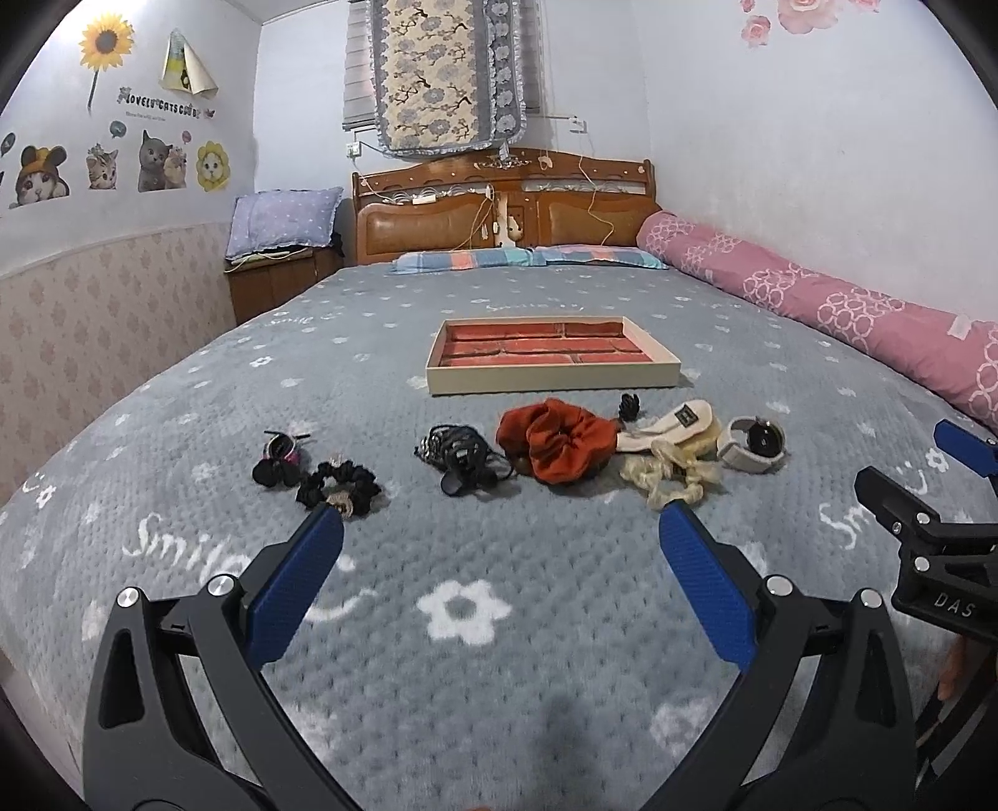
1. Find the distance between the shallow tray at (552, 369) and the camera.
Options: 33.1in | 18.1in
18.1in
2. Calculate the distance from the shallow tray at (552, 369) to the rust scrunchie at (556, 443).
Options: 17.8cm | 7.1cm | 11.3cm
17.8cm
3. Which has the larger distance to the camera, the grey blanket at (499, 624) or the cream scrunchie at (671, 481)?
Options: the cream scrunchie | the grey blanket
the cream scrunchie
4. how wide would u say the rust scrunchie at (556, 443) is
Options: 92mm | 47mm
92mm
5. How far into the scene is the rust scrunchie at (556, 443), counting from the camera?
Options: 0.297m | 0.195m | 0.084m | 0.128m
0.297m
